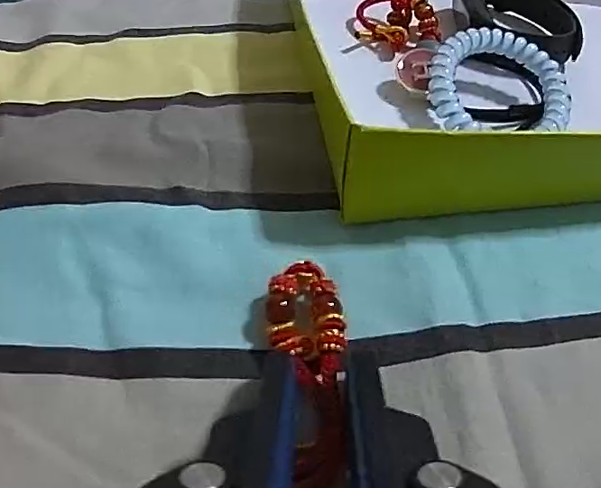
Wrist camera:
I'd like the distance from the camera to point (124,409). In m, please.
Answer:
Roughly 0.121 m from the viewpoint.
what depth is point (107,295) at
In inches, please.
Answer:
Roughly 5.5 in.
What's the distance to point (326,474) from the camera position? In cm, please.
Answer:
About 11.1 cm.
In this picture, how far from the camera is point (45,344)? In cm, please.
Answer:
Depth: 12.9 cm.
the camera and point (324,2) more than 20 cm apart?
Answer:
yes
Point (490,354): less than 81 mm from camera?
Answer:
no
